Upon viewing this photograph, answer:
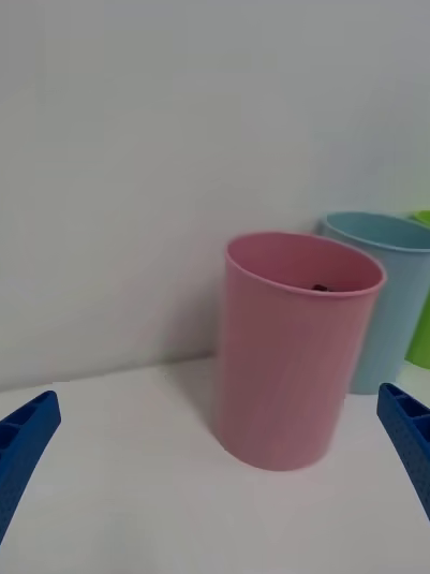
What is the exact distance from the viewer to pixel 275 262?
0.508m

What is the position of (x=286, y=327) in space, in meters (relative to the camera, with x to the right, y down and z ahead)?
(0.065, 0.037, 0.380)

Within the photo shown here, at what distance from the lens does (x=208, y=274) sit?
584mm

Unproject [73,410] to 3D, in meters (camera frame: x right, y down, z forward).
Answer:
(-0.173, 0.151, 0.519)

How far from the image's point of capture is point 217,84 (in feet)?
1.570

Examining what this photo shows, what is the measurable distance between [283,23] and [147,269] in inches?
13.17

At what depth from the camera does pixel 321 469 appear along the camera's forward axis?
0.470 meters

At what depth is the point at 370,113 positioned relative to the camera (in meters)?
0.569

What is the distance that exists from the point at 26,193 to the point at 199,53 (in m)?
0.244

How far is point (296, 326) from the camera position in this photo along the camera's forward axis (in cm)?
37.8

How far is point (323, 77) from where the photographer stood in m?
0.522

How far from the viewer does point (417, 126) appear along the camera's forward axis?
60.8 centimetres

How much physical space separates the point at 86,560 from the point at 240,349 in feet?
0.742

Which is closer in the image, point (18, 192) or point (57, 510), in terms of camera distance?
point (57, 510)

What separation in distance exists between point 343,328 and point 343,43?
0.367 m

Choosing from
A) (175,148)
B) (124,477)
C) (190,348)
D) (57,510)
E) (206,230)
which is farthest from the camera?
(190,348)

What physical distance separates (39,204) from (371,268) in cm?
36.8

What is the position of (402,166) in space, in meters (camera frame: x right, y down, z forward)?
(0.286, -0.183, 0.631)

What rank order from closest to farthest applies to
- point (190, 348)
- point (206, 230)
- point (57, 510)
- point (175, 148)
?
1. point (57, 510)
2. point (175, 148)
3. point (206, 230)
4. point (190, 348)

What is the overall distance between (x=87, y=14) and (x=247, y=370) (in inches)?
15.07

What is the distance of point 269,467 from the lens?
45.9cm

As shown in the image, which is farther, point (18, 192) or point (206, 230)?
point (206, 230)

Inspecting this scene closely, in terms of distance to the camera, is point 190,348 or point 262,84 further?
point 190,348
